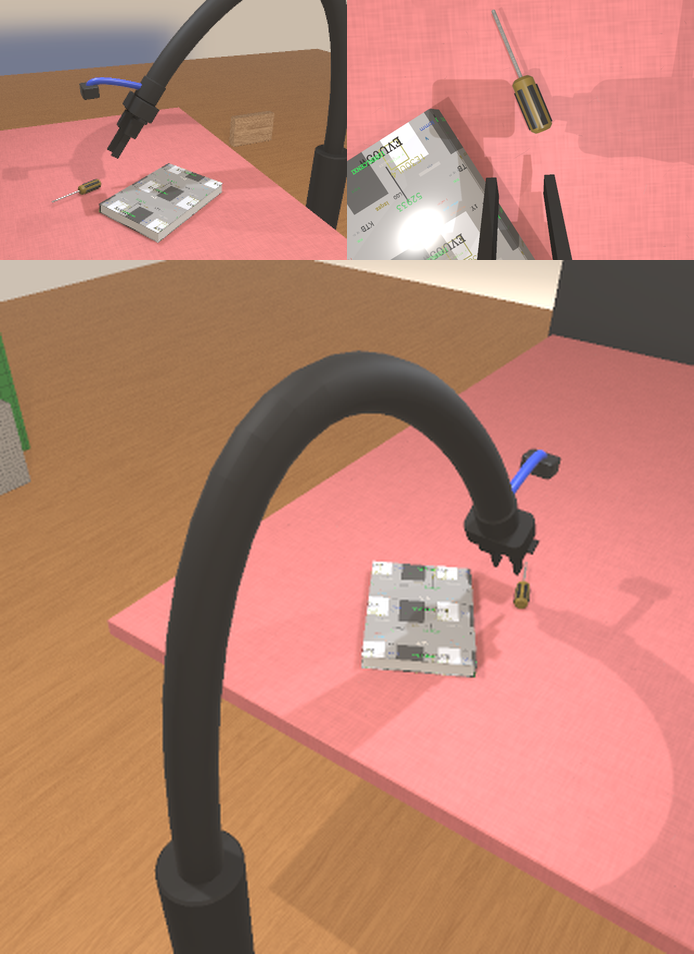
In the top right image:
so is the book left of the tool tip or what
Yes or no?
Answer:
Yes.
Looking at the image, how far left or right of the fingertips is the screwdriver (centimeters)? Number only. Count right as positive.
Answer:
+1.0
